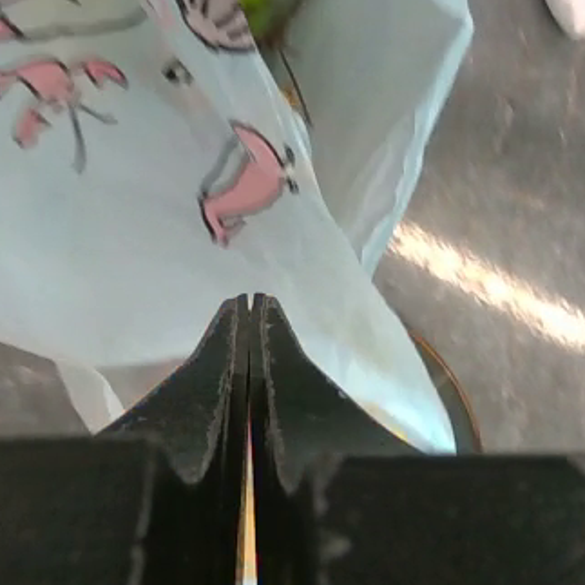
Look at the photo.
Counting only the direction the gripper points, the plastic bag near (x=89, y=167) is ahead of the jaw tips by 0.153 metres.
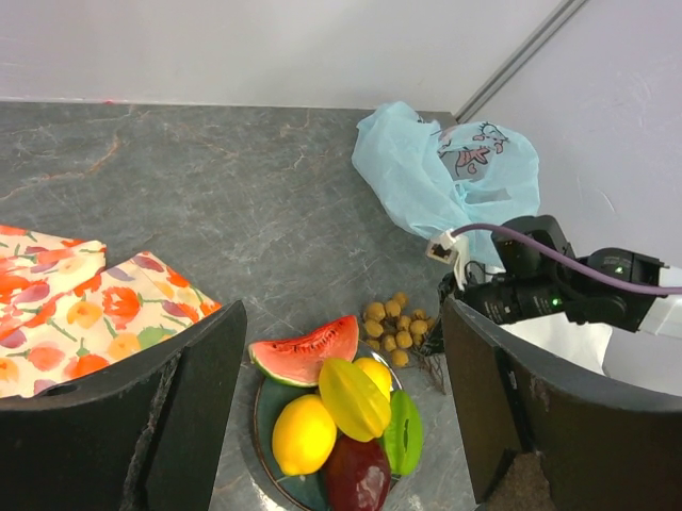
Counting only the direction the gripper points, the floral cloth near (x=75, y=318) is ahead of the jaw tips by 0.134 metres.
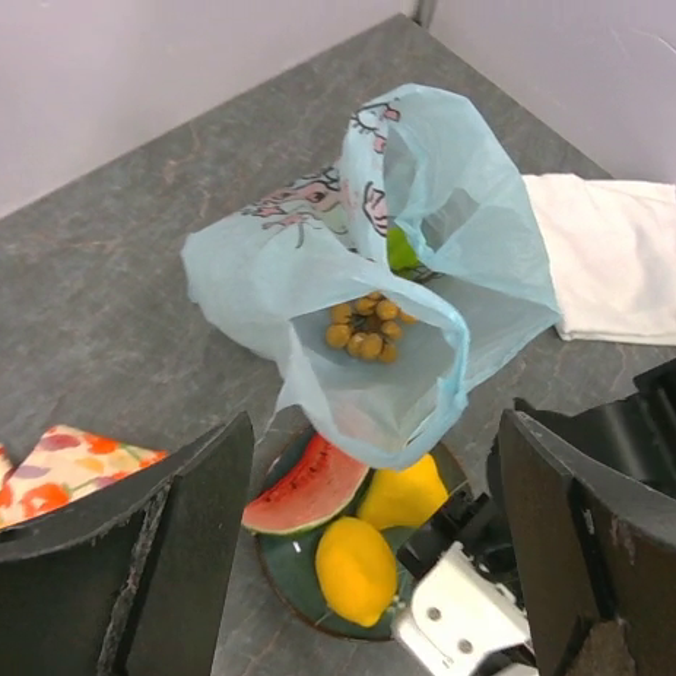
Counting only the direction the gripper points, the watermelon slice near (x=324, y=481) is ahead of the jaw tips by 0.160 metres.
